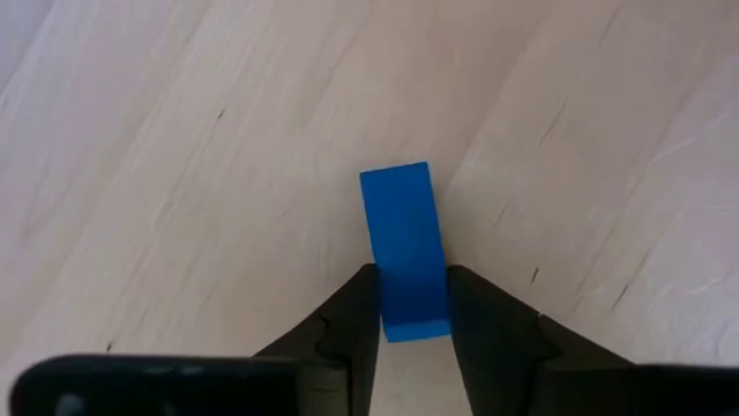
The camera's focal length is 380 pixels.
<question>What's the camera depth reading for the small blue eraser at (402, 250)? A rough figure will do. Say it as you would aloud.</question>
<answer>One hundred one millimetres.</answer>
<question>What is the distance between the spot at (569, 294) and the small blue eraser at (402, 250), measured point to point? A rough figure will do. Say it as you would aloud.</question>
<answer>Forty-five millimetres.</answer>
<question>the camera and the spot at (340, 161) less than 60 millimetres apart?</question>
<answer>No.</answer>
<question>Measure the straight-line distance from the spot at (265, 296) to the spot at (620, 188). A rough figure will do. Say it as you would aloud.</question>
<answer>Ninety-nine millimetres.</answer>
